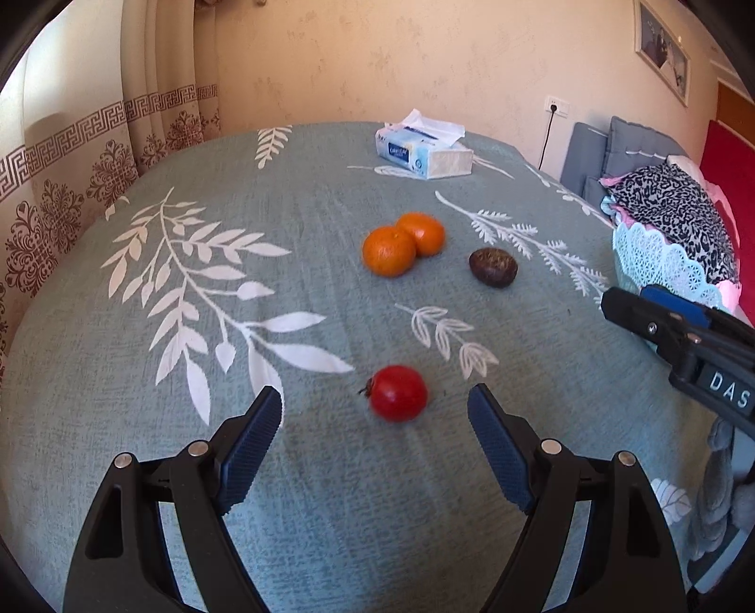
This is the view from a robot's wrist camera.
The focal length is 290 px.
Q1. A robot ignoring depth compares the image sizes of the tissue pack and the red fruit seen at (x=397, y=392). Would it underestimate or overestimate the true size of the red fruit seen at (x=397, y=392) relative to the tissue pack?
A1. Overestimate.

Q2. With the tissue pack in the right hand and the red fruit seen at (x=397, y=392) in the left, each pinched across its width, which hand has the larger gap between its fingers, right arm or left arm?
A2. Right arm.

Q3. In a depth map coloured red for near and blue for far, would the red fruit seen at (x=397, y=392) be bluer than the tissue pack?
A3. No.

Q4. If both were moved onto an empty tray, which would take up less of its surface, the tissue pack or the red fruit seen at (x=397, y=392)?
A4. The red fruit.

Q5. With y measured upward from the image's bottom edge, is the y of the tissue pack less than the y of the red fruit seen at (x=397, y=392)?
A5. No.

